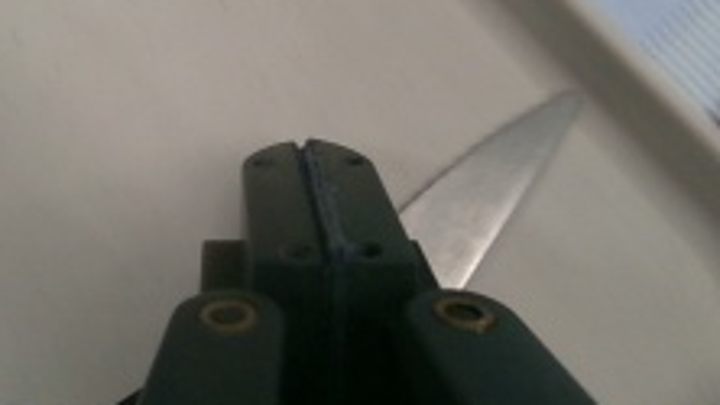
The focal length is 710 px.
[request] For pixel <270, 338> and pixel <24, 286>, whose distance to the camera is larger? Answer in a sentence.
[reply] It's pixel <24, 286>.
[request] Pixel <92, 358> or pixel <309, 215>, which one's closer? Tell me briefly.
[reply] pixel <309, 215>
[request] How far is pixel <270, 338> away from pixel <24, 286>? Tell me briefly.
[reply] approx 0.060 m
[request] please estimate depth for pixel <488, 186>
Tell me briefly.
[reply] Approximately 0.120 m.
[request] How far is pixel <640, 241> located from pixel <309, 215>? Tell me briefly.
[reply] Approximately 0.063 m.
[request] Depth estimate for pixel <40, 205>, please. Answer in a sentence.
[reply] I'd estimate 0.109 m.
